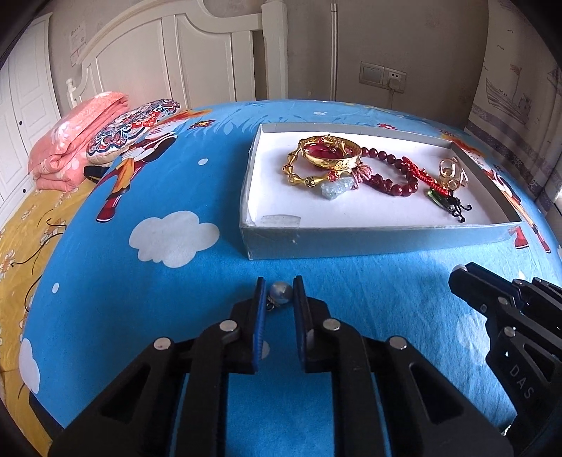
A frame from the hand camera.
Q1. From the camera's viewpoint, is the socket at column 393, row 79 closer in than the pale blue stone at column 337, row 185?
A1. no

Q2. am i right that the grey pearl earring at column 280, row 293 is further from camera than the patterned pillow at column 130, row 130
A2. no

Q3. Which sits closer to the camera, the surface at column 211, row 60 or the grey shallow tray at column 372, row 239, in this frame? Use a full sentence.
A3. Measured from the camera, the closer of the surface at column 211, row 60 and the grey shallow tray at column 372, row 239 is the grey shallow tray at column 372, row 239.

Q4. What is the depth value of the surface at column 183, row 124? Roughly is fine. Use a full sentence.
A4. Looking through the camera, the surface at column 183, row 124 is about 336 millimetres away.

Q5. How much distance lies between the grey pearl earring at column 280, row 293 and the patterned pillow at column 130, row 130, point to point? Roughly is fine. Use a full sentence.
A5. The estimated distance from the patterned pillow at column 130, row 130 to the grey pearl earring at column 280, row 293 is 643 millimetres.

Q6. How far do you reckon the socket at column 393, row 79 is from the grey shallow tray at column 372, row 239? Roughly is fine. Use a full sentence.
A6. The distance separating the socket at column 393, row 79 and the grey shallow tray at column 372, row 239 is roughly 792 millimetres.

